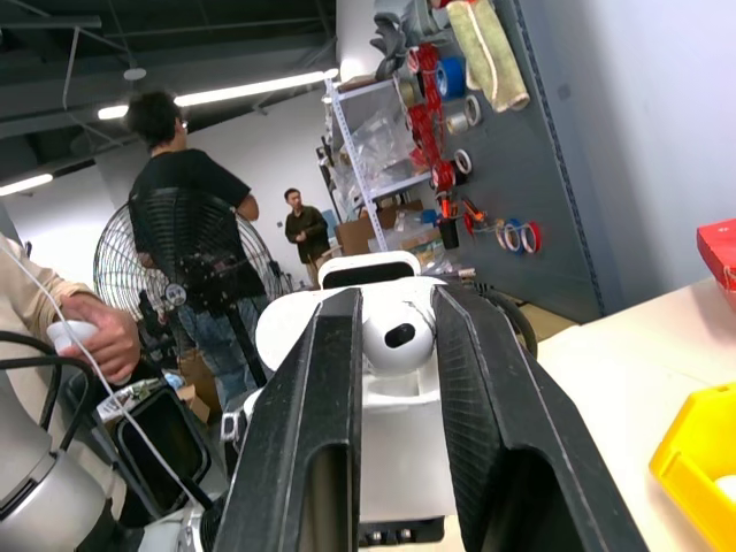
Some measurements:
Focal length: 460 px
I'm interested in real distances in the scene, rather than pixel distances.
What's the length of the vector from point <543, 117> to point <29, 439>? 1001 millimeters.
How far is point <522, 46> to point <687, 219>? 510 millimeters.
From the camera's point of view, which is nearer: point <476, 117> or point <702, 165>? Point <702, 165>.
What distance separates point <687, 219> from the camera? 977 millimeters.
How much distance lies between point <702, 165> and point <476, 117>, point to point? 547 millimeters.
